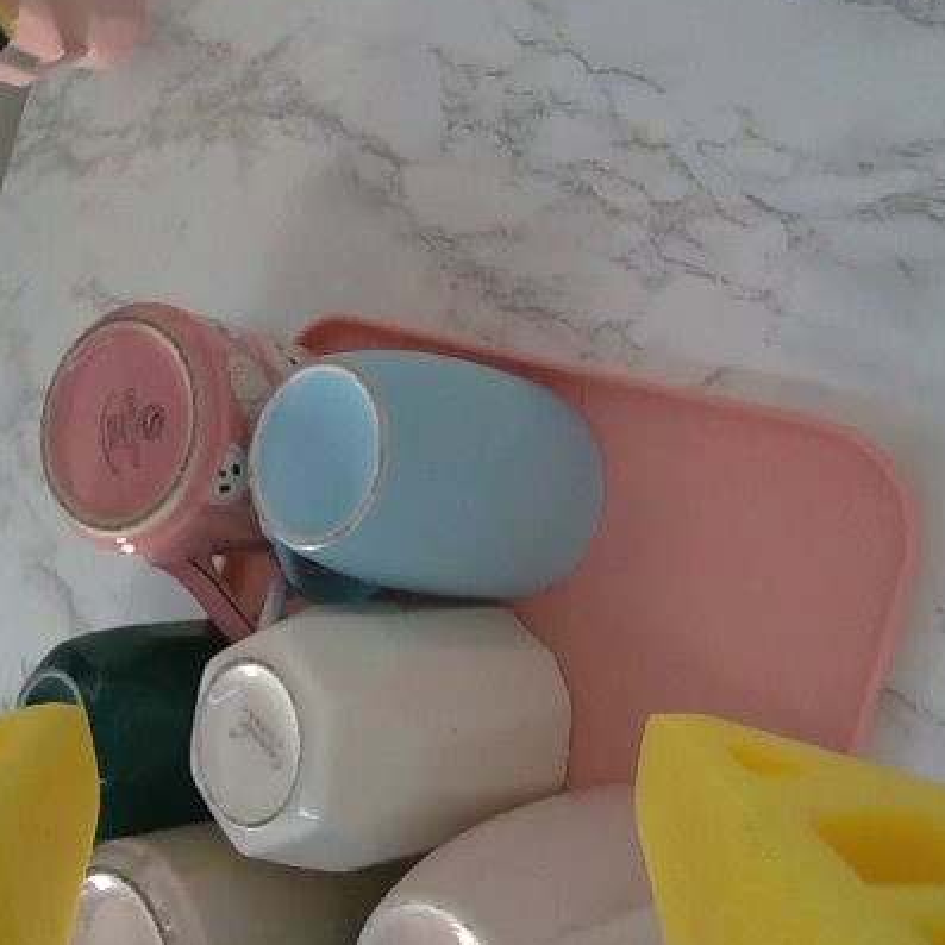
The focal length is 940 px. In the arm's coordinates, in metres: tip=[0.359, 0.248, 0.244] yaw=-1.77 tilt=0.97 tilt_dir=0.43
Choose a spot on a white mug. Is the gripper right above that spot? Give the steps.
White mug: pixel (543, 879)
Going straight down, the gripper lands at: (902, 709)
Error right in the picture ≈ -0.069 m
Error up in the picture ≈ -0.039 m
Picture right, in the arm's axes = (cos(yaw), sin(yaw)) = (cos(-1.77), sin(-1.77)) = (-0.198, -0.980)
Picture up, in the arm's axes = (-sin(yaw), cos(yaw)) = (0.980, -0.198)
Move = error right * picture right + error up * picture up = -0.069 * (-0.198, -0.980) + (-0.039) * (0.980, -0.198) = (-0.025, 0.075) m
New position = tip + move = (0.359, 0.248) + (-0.025, 0.075) = (0.334, 0.323) m
Distance to move = sqrt((-0.025)^2 + 0.075^2) = 0.079 m
Lined up (within 0.02 m)? 0.079 >= 0.02, so no
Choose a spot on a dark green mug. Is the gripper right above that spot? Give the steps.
Dark green mug: pixel (132, 677)
Going straight down, the gripper lands at: (902, 709)
Error right in the picture ≈ -0.218 m
Error up in the picture ≈ 0.008 m
Picture right, in the arm's axes = (cos(yaw), sin(yaw)) = (cos(-1.77), sin(-1.77)) = (-0.198, -0.980)
Picture up, in the arm's axes = (-sin(yaw), cos(yaw)) = (0.980, -0.198)
Move = error right * picture right + error up * picture up = -0.218 * (-0.198, -0.980) + 0.008 * (0.980, -0.198) = (0.051, 0.212) m
New position = tip + move = (0.359, 0.248) + (0.051, 0.212) = (0.410, 0.460) m
Distance to move = sqrt(0.051^2 + 0.212^2) = 0.218 m
Lined up (within 0.02 m)? 0.218 >= 0.02, so no
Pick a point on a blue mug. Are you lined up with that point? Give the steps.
Blue mug: pixel (434, 474)
Going straight down, the gripper lands at: (902, 709)
Error right in the picture ≈ -0.092 m
Error up in the picture ≈ 0.064 m
Picture right, in the arm's axes = (cos(yaw), sin(yaw)) = (cos(-1.77), sin(-1.77)) = (-0.198, -0.980)
Picture up, in the arm's axes = (-sin(yaw), cos(yaw)) = (0.980, -0.198)
Move = error right * picture right + error up * picture up = -0.092 * (-0.198, -0.980) + 0.064 * (0.980, -0.198) = (0.081, 0.077) m
New position = tip + move = (0.359, 0.248) + (0.081, 0.077) = (0.440, 0.325) m
Distance to move = sqrt(0.081^2 + 0.077^2) = 0.112 m
Lined up (within 0.02 m)? 0.112 >= 0.02, so no
